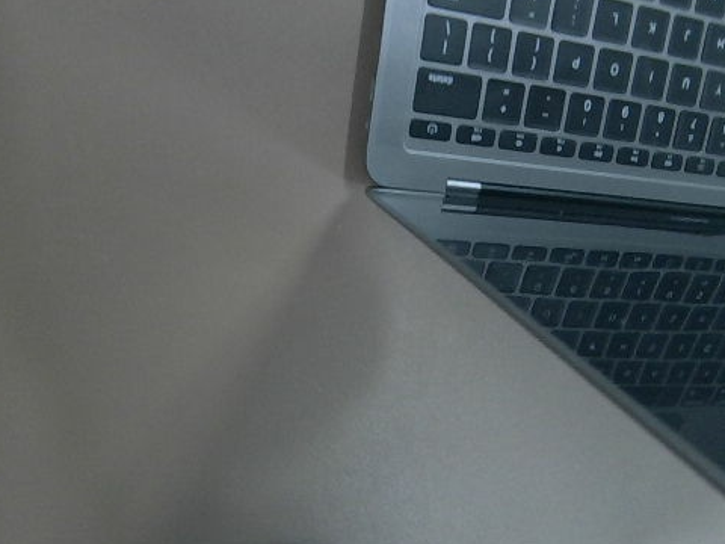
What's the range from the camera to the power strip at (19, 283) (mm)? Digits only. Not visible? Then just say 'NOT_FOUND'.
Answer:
NOT_FOUND
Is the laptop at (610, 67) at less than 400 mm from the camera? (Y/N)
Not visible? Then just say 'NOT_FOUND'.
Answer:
Y
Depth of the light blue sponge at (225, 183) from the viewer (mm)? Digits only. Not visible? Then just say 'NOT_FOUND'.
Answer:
NOT_FOUND
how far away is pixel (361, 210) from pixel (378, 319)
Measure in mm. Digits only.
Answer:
44
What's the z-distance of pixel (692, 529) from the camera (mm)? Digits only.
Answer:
374
